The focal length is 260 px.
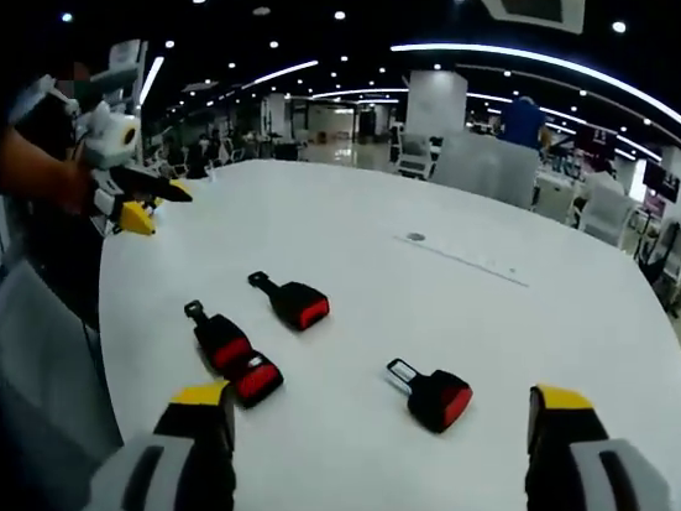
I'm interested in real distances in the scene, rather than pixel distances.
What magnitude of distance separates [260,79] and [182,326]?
7.023m

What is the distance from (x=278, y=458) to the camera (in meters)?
0.163

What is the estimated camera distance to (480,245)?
510 mm

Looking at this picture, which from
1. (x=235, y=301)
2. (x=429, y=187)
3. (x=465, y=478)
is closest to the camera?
(x=465, y=478)

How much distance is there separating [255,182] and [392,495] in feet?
3.703

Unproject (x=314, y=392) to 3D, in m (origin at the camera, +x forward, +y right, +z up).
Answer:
(0.225, -0.028, -0.131)

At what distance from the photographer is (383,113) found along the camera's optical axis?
5691 mm

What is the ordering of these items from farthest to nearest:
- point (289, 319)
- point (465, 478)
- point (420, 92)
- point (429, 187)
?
point (420, 92), point (429, 187), point (289, 319), point (465, 478)

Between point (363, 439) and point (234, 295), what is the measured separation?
27.5 centimetres

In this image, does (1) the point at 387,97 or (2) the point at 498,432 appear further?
(1) the point at 387,97

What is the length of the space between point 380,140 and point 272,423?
646.1 cm

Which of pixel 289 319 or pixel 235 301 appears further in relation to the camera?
pixel 235 301

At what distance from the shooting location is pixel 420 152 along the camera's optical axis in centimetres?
289.1

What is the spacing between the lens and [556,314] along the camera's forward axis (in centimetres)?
29.9

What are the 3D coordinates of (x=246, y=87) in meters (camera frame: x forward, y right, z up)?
(5.379, -2.539, 4.331)

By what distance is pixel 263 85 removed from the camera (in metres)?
5.526

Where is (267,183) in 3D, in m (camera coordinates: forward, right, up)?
(1.033, -0.308, 0.300)

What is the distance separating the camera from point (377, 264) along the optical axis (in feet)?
1.445

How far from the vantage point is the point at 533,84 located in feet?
11.572

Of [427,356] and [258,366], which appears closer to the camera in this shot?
[258,366]

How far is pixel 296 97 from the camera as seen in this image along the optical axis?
585.6cm

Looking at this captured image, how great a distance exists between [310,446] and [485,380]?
18.8 centimetres

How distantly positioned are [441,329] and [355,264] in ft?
0.630
